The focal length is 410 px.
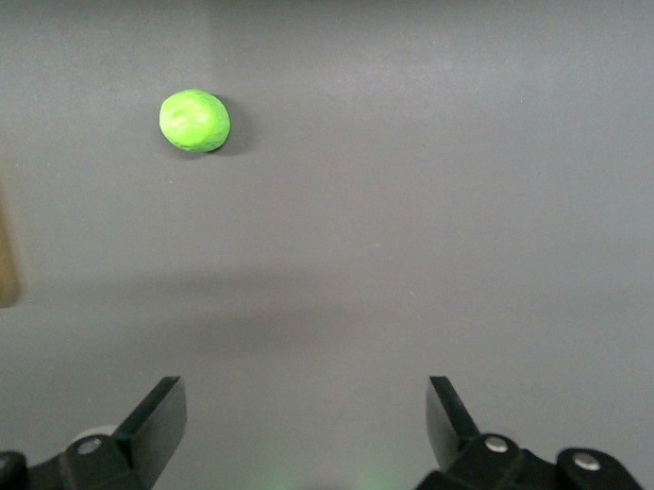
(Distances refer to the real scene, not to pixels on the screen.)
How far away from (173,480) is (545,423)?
1.949 ft

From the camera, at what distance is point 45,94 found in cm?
52.3

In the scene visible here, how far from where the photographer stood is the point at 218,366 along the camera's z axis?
1.999ft

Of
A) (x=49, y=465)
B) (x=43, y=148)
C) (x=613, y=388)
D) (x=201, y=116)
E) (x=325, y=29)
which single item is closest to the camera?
(x=49, y=465)

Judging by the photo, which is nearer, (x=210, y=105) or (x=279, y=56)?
(x=210, y=105)

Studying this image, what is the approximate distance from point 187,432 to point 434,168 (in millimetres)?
540

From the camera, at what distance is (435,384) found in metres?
0.152

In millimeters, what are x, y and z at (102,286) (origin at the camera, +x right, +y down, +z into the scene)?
(-320, 59, 581)

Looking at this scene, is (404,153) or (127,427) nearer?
(127,427)

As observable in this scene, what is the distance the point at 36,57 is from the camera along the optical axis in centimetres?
51.3

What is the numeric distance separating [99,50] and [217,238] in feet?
0.909

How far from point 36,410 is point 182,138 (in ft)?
1.634

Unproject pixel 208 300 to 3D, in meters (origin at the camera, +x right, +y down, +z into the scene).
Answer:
(-0.169, 0.079, 0.586)

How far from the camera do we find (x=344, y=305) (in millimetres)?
587

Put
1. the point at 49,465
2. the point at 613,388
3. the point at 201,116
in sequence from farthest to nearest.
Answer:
the point at 613,388, the point at 201,116, the point at 49,465

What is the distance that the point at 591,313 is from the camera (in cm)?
58.8

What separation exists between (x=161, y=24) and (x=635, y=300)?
0.739 metres

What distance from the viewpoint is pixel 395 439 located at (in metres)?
0.637

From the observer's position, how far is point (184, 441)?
0.639 m

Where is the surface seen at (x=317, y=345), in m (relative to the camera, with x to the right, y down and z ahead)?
(-0.014, 0.148, 0.601)

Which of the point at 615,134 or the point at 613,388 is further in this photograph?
the point at 613,388

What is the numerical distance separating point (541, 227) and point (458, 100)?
0.208 m

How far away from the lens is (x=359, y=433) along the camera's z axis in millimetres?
635
